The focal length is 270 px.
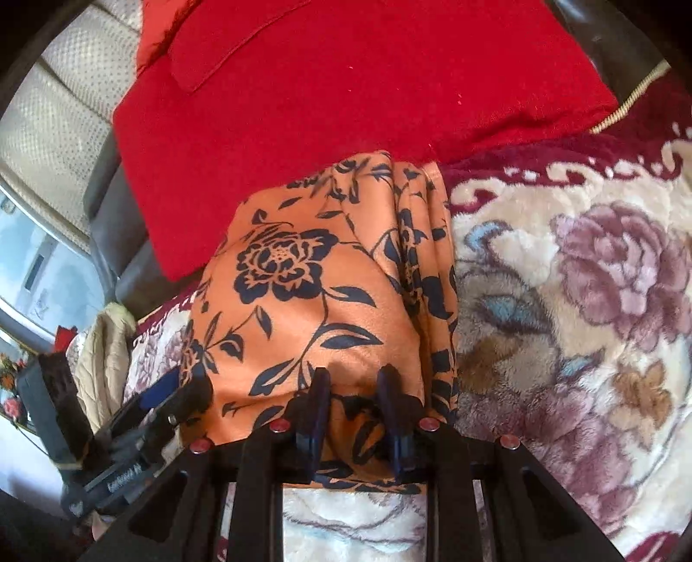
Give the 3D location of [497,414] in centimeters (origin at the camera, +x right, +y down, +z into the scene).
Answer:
(7.1, 5.6, 10.1)

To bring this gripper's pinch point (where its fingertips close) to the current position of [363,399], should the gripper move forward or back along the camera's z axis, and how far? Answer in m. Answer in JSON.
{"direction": "back", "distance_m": 0.025}

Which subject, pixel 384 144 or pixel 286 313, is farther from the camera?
pixel 384 144

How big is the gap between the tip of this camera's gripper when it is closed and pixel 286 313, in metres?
0.04

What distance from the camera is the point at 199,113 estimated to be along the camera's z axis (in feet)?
0.94

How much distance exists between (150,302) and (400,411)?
2.195 feet

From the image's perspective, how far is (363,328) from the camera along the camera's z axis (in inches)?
4.61

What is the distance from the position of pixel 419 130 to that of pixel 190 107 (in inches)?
14.22

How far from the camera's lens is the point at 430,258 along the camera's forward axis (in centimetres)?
13.4

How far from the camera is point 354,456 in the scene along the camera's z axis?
0.10 meters

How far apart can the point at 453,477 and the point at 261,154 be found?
36.8cm

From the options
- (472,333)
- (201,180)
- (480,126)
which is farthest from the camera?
(201,180)

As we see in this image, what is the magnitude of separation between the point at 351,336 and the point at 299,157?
0.26m

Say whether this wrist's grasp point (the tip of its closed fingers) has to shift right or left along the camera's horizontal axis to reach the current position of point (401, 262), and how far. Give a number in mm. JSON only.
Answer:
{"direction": "right", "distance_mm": 26}

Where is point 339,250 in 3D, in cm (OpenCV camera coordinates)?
(-0.5, -2.5, 13.9)

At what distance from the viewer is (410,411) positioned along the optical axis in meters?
0.08

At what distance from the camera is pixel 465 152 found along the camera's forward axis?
0.22 m

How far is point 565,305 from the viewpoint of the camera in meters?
0.10

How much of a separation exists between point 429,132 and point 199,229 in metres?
0.38

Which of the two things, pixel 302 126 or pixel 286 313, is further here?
pixel 302 126

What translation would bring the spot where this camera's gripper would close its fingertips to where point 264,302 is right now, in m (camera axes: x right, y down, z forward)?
(-0.047, -0.033, 0.011)

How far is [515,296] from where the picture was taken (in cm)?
12.6

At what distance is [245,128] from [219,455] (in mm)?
369

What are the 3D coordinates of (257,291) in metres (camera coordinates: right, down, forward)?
(-0.052, -0.003, 0.146)

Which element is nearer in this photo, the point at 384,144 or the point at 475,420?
the point at 475,420

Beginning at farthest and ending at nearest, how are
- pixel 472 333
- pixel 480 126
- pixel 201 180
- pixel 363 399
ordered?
1. pixel 201 180
2. pixel 480 126
3. pixel 472 333
4. pixel 363 399

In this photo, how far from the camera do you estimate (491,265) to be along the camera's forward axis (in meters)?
0.14
